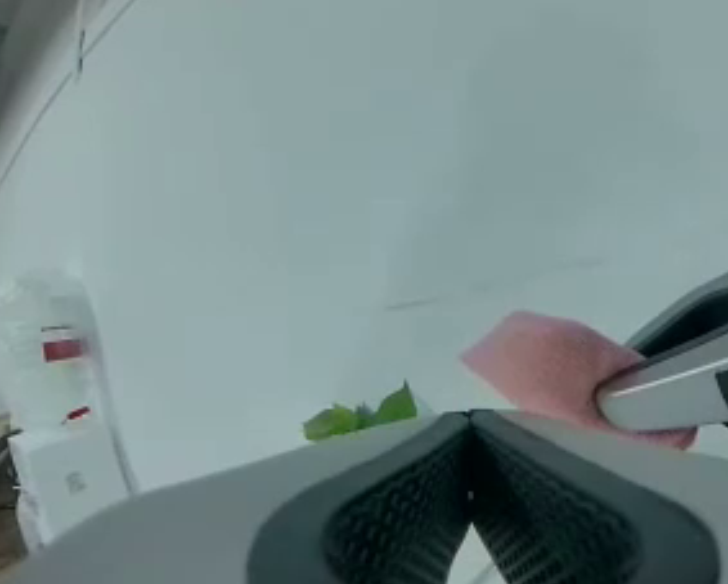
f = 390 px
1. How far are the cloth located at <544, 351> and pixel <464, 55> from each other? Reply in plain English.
The distance separating the cloth located at <544, 351> and pixel <464, 55> is roughly 495 mm.
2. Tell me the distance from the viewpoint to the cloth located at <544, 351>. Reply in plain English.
The estimated depth of the cloth located at <544, 351> from the camera is 177 mm.
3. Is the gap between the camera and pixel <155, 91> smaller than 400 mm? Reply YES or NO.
NO
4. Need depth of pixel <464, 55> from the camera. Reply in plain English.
The camera is separated from pixel <464, 55> by 491 mm.
